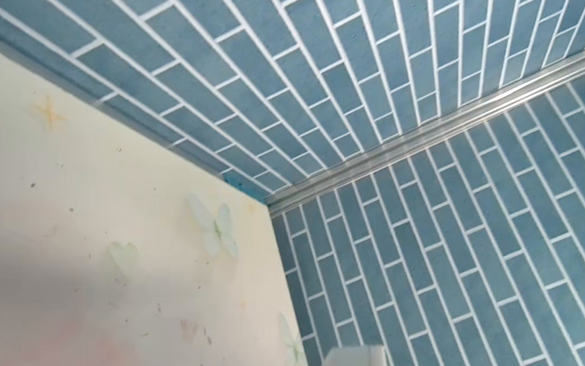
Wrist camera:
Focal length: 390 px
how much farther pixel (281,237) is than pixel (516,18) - 31.0 centimetres
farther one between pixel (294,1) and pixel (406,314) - pixel (406,314)
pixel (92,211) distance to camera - 38.1 centimetres
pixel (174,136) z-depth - 57.9 centimetres
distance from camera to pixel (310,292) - 78.4 centimetres
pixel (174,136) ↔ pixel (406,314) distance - 48.2 centimetres
